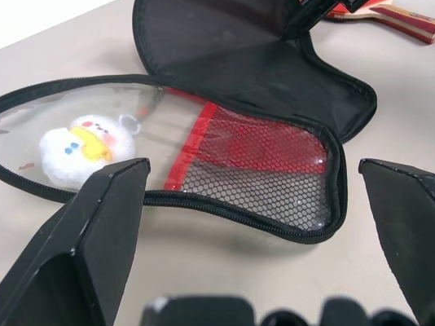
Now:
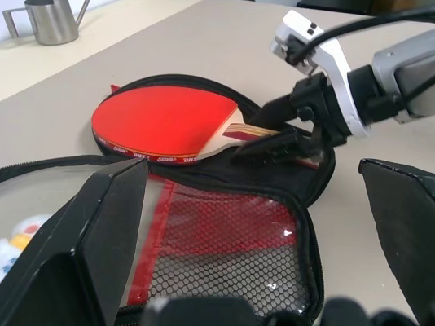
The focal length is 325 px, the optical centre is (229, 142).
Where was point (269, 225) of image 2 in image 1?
[301, 152]
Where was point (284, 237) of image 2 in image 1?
[314, 165]
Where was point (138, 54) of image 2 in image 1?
out of view
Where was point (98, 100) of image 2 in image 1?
hidden
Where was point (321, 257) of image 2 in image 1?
[347, 186]
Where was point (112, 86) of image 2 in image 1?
hidden
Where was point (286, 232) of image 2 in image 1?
[317, 161]
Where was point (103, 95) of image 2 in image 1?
hidden
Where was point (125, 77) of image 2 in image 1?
hidden
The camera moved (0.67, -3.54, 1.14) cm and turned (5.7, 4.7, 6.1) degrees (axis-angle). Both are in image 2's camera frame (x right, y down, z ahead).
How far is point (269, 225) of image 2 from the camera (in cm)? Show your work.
Same point in image 1: (301, 152)
Lens distortion: small
Corrected for the turn = (301, 152) rotated by (-5.7, -4.7, -6.1) degrees = (276, 178)
Disparity in y = 178 - 225 = -47 px
Pixels from centre = 178 - 142 = 36 px
Depth = (focal length × move down - pixels from centre × move ahead) / disparity = (325 × (-3.54) - 36 × 1.14) / (-47) = (-1150.5 - 41.04) / (-47) = -1191.54 / (-47) = 25.4 cm
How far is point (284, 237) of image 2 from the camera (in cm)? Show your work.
Same point in image 1: (314, 165)
Lens distortion: small
Corrected for the turn = (314, 165) rotated by (-5.7, -4.7, -6.1) degrees = (290, 189)
Disparity in y = 189 - 237 = -48 px
Pixels from centre = 189 - 142 = 47 px
Depth = (focal length × move down - pixels from centre × move ahead) / disparity = (325 × (-3.54) - 47 × 1.14) / (-48) = (-1150.5 - 53.58) / (-48) = -1204.08 / (-48) = 25.1 cm
